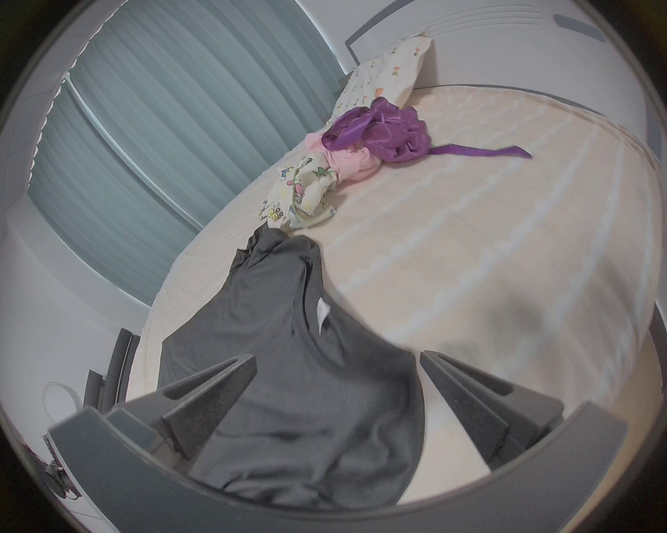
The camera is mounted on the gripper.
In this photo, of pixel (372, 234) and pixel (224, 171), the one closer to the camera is pixel (372, 234).
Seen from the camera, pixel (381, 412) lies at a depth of 11.2 cm.
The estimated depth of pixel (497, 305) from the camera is 11.3 cm.
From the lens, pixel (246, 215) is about 62.7 cm away.
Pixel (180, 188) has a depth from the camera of 117.2 cm.
